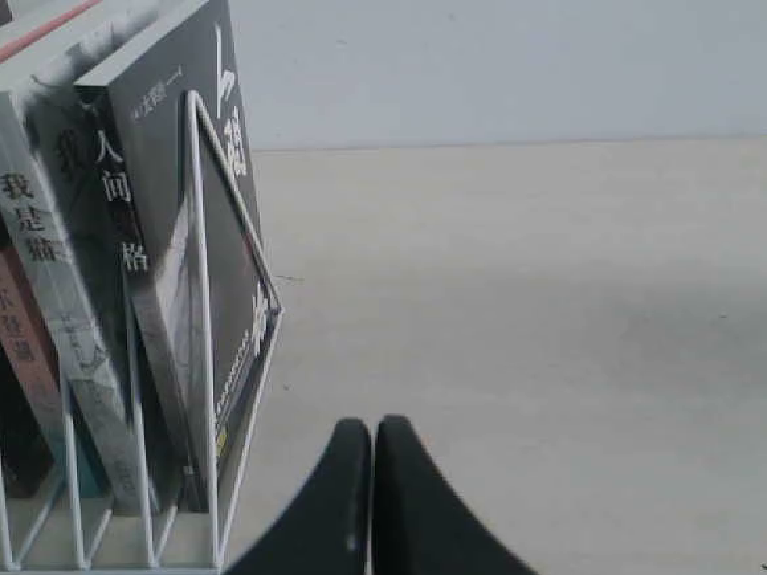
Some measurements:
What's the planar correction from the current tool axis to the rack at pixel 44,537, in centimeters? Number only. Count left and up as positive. [15.6, -14.7]
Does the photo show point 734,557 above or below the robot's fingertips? below
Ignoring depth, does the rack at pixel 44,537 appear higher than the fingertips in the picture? no
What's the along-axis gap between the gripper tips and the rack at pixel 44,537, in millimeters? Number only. 153
